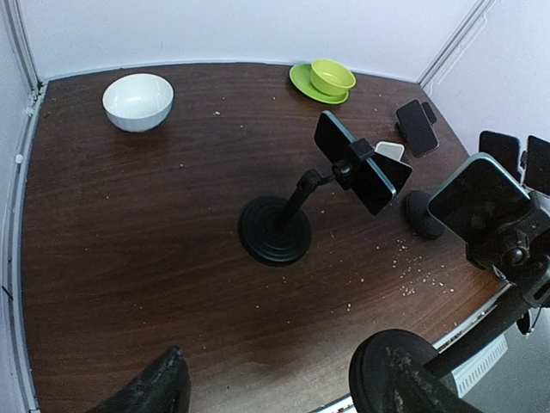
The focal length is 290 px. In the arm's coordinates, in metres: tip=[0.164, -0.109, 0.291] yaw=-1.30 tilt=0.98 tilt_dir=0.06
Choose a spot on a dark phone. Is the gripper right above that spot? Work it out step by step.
Dark phone: pixel (479, 195)
Going straight down, the gripper lands at: (216, 362)
Offset right in the picture ≈ 0.157 m
Offset up in the picture ≈ 0.108 m
Picture right, in the arm's axes = (cos(yaw), sin(yaw)) = (cos(-1.30), sin(-1.30)) = (0.267, -0.964)
Picture up, in the arm's axes = (-sin(yaw), cos(yaw)) = (0.964, 0.267)
Move = offset right × picture right + offset up × picture up = 0.157 × (0.267, -0.964) + 0.108 × (0.964, 0.267) = (0.146, -0.123) m
Goal = tip + move = (0.164, -0.109) + (0.146, -0.123) = (0.310, -0.232) m
Distance to move = √(0.146² + (-0.123)²) = 0.191 m
Lined up (within 0.02 m)? 0.191 ≥ 0.02, so no
